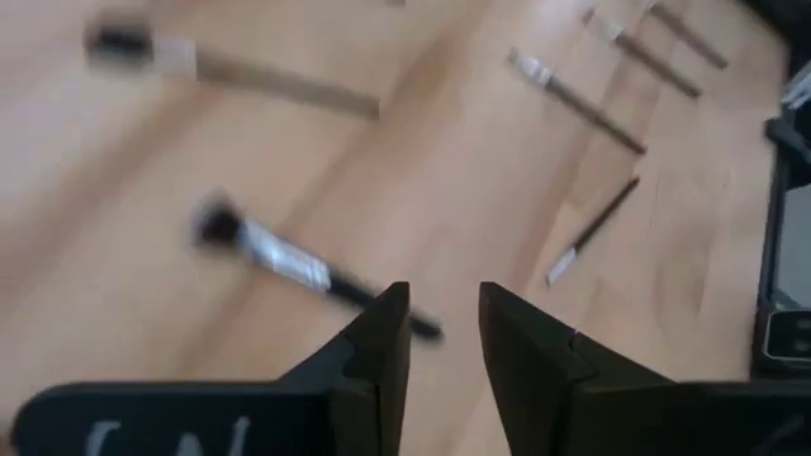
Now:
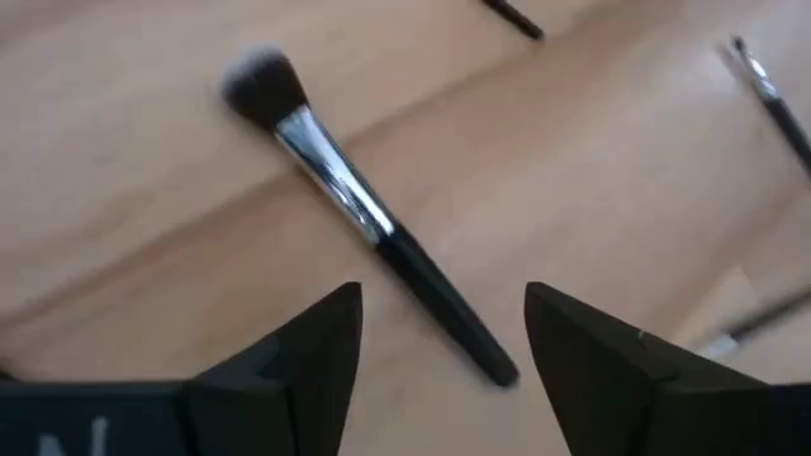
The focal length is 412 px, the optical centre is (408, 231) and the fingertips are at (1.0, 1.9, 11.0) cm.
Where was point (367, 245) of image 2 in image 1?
[320, 293]
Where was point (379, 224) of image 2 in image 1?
[323, 278]
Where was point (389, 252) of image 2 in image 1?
[339, 290]
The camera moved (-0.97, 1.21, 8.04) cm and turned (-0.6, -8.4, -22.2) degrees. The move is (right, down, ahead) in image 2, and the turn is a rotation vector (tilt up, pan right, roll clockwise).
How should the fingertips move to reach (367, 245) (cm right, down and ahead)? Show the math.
In image 1: (320, 293)
Lens distortion: small
With the camera's turn undone = (320, 293) rotated by (0.6, 8.4, 22.2) degrees = (365, 262)
Shift in y = 262 − 245 = 17 px
Pixels from centre = 262 − 231 = 31 px
Depth = (focal length × move down − pixels from centre × move ahead) / shift = (412 × 1.21 − 31 × 8.04) / 17 = (498.52 − 249.24) / 17 = 249.28 / 17 = 14.7 cm
Right of the camera = (x − centre x) × depth / focal length = (367 − 408) × 14.7 / 412 = -1.5 cm
Down from the camera = (y − centre y) × depth / focal length = (245 − 231) × 14.7 / 412 = 0.5 cm
From the fingertips = (right, down, depth) − fingertips = (-1.5, 0.5, 14.7) − (1.0, 1.9, 11.0) = (-2.5, -1.4, 3.7) cm
Between the fingers? no
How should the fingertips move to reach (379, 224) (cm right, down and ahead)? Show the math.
In image 1: (323, 278)
Lens distortion: small
With the camera's turn undone = (323, 278) rotated by (0.6, 8.4, 22.2) degrees = (373, 249)
Shift in y = 249 − 224 = 25 px
Pixels from centre = 249 − 231 = 18 px
Depth = (focal length × move down − pixels from centre × move ahead) / shift = (412 × 1.21 − 18 × 8.04) / 25 = (498.52 − 144.72) / 25 = 353.8 / 25 = 14.2 cm
Right of the camera = (x − centre x) × depth / focal length = (379 − 408) × 14.2 / 412 = -1.0 cm
Down from the camera = (y − centre y) × depth / focal length = (224 − 231) × 14.2 / 412 = -0.2 cm
From the fingertips = (right, down, depth) − fingertips = (-1.0, -0.2, 14.2) − (1.0, 1.9, 11.0) = (-2.0, -2.1, 3.2) cm
Between the fingers? no
